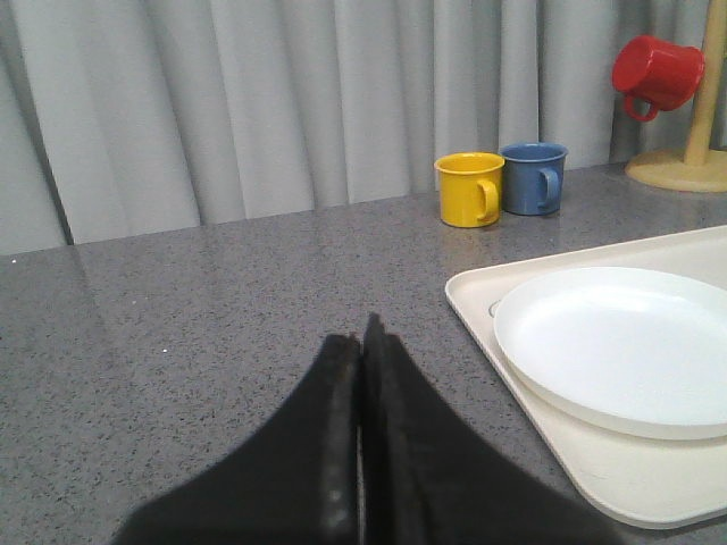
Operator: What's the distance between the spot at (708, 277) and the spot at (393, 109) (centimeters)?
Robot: ~39.9 cm
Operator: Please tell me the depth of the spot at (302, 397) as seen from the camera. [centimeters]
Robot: ~9.0 cm
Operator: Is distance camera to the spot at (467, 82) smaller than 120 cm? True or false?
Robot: true
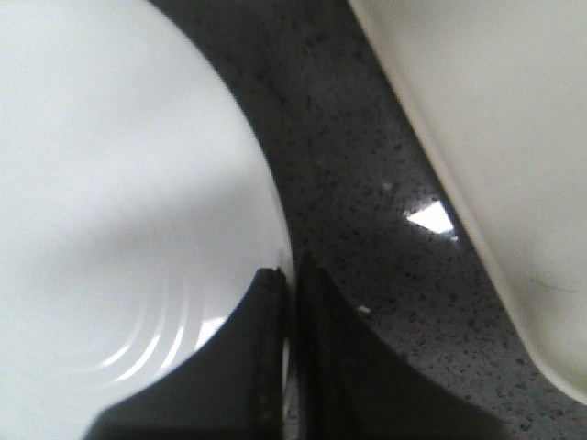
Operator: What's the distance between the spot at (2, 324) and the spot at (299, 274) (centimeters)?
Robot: ~11.9 cm
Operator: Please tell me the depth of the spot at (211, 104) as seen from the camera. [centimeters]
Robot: ~14.2 cm
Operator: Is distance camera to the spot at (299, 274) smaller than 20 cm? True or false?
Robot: true
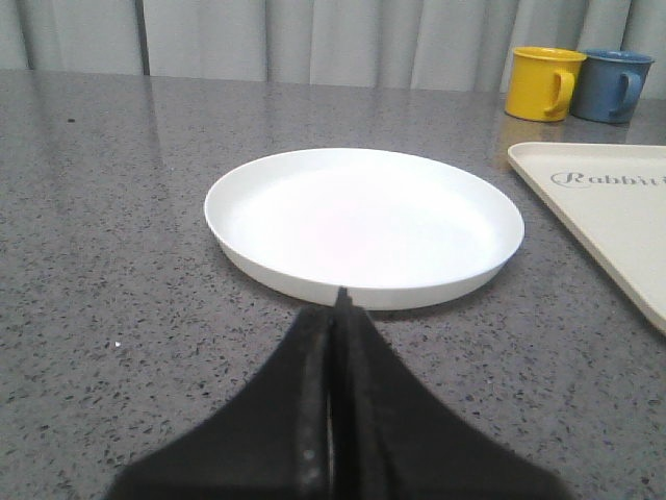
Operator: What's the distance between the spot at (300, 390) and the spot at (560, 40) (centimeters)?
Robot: ~72.0 cm
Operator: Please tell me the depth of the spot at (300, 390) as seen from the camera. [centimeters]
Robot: ~8.0 cm
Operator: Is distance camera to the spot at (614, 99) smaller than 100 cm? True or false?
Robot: true
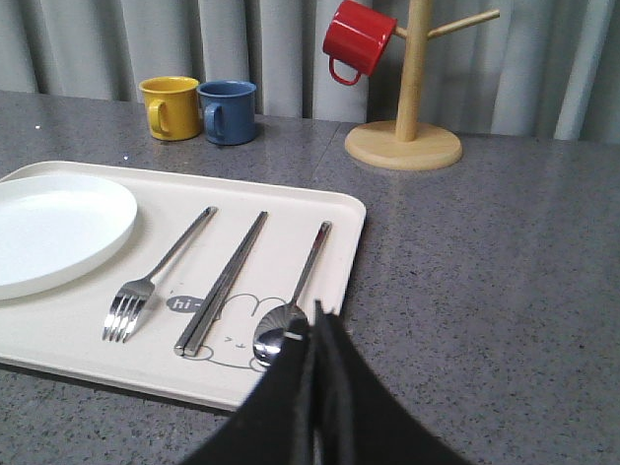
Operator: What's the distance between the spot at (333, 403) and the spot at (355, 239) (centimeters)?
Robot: ~34.5 cm
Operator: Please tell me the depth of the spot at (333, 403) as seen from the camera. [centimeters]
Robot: ~7.9 cm
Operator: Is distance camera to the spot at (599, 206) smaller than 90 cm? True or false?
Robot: true
